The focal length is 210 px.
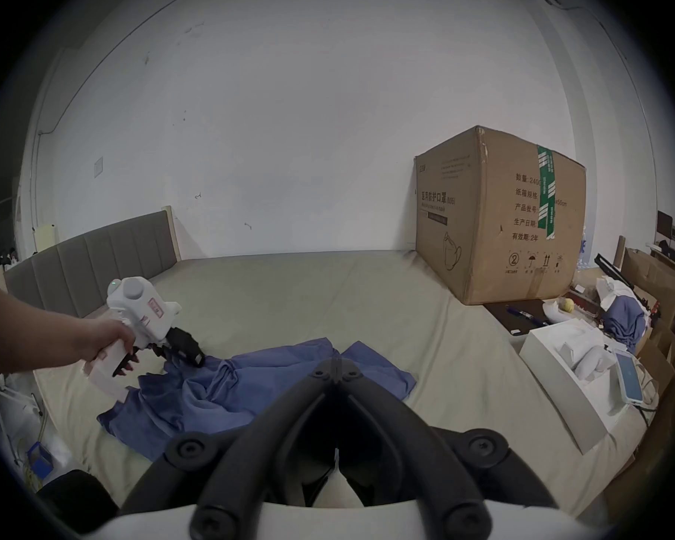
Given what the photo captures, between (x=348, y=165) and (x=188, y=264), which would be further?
(x=188, y=264)

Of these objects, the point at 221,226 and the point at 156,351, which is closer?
the point at 156,351

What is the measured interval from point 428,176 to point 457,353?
28.85 inches

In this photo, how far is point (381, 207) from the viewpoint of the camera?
104.7 centimetres

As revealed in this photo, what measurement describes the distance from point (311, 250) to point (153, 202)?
1212mm

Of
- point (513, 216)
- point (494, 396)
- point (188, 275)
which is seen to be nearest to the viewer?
point (494, 396)

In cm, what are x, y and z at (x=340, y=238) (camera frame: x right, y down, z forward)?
(1.7, -16.9, 111.6)

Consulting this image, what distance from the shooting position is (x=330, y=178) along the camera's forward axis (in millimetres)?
1011

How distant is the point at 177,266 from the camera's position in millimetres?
1045

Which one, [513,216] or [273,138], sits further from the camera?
[273,138]

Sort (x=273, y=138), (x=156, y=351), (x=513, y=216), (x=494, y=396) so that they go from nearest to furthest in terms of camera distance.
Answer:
(x=494, y=396) → (x=156, y=351) → (x=513, y=216) → (x=273, y=138)

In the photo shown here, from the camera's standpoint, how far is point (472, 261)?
1.658 ft

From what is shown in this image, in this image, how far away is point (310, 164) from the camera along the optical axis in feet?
3.248

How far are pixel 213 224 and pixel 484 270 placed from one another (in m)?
1.342

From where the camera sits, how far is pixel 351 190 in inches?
40.38

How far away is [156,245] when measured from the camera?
0.965 m

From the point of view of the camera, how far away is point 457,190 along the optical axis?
0.560m

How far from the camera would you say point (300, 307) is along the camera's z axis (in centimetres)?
57.4

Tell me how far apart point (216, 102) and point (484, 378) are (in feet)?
5.369

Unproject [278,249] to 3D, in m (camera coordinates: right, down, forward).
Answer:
(-0.331, -0.114, 1.157)

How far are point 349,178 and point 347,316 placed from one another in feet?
2.480

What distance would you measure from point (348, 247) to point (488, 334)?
83.2 cm

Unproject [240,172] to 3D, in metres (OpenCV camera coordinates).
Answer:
(-0.537, -0.541, 1.016)
